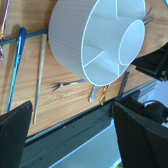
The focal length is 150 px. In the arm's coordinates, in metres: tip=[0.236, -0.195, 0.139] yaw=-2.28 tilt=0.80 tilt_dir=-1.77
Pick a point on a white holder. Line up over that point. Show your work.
White holder: pixel (68, 42)
Where the gripper would land: (19, 68)
Error right in the image ≈ 0.050 m
Error up in the image ≈ 0.042 m
Image right, in the arm's axes = (cos(yaw), sin(yaw)) = (cos(-2.28), sin(-2.28)) = (-0.651, -0.759)
Image up, in the arm's axes = (-sin(yaw), cos(yaw)) = (0.759, -0.651)
Move = error right × image right + error up × image up = 0.050 × (-0.651, -0.759) + 0.042 × (0.759, -0.651) = (-0.001, -0.065) m
New position = tip + move = (0.236, -0.195) + (-0.001, -0.065) = (0.235, -0.260) m
Length of the move = √((-0.001)² + (-0.065)²) = 0.065 m
Lined up before moving (within 0.02 m)? 0.065 ≥ 0.02, so no
